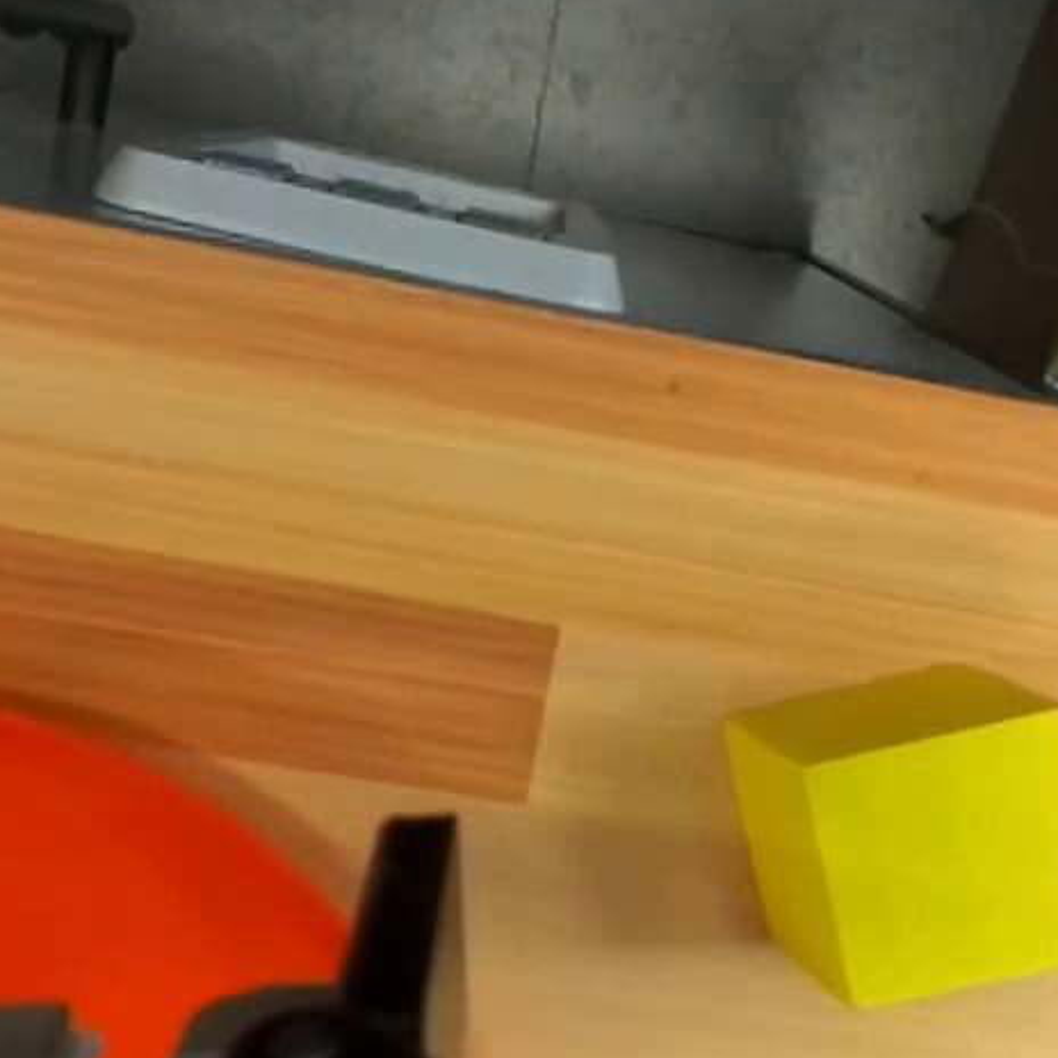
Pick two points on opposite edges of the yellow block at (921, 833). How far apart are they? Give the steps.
True span: about 4.8 cm
Edges: (889, 679), (953, 987)
Span in pixels = sqrt((953 - 889)^2 + (987 - 679)^2) = 315 px
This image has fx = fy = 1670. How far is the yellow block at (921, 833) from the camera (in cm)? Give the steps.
Distance = focal length * true span / span in pixels = 1670 * 4.8 / 315 = 25.4 cm
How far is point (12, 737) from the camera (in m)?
0.255
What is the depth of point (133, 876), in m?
0.270
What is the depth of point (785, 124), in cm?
76.7
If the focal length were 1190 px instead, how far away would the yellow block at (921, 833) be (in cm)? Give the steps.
Distance = focal length * true span / span in pixels = 1190 * 4.8 / 315 = 18.1 cm
